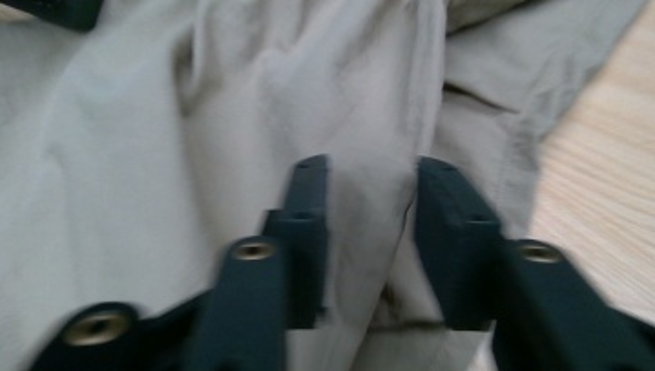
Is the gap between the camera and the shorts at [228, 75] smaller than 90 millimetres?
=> No
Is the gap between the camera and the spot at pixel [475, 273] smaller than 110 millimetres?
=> Yes
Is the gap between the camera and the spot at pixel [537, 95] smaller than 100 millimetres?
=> No
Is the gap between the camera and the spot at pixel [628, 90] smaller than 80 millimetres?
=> No
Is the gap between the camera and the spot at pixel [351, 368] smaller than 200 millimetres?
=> Yes
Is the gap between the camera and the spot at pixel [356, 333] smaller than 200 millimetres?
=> Yes
